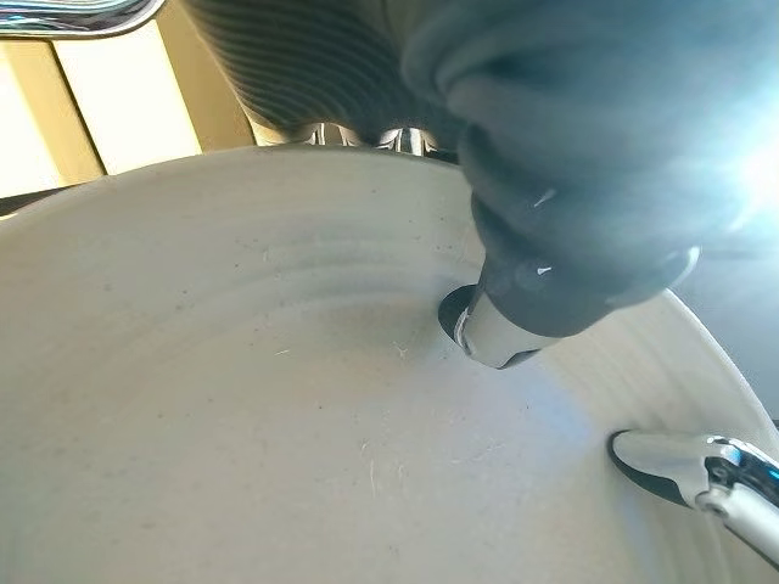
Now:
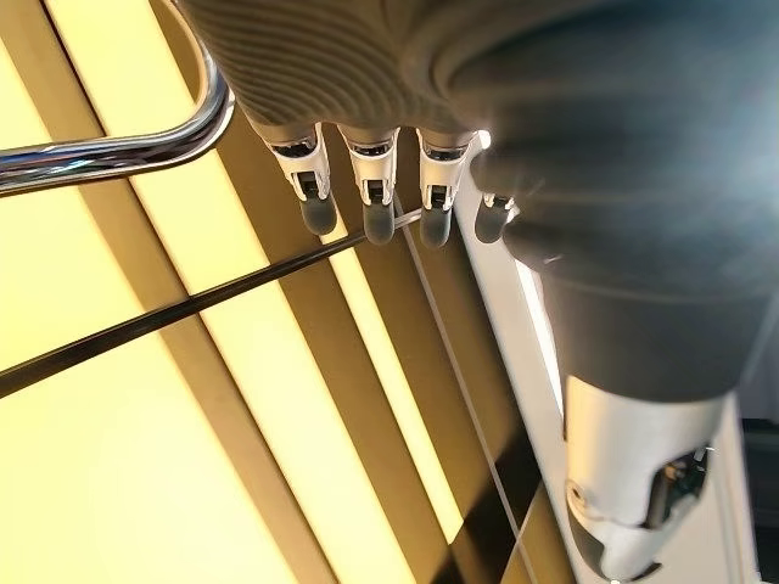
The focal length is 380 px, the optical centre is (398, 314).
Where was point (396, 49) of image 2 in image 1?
on the gripper
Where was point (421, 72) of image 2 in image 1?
on the gripper
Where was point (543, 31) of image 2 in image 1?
on the gripper
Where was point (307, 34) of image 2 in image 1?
on the gripper
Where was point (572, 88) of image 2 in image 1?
on the gripper
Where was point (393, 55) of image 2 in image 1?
on the gripper
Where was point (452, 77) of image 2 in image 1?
on the gripper
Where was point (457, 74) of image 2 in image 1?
on the gripper
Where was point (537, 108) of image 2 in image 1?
on the gripper
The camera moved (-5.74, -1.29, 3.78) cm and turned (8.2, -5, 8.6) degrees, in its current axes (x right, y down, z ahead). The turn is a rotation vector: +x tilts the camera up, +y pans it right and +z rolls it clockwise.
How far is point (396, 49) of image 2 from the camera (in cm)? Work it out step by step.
In image 1: it moves with the camera, so can't triangulate
Depth ≈ 6.5 cm
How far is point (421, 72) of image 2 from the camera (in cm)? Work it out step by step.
In image 1: it moves with the camera, so can't triangulate
Depth ≈ 6.4 cm
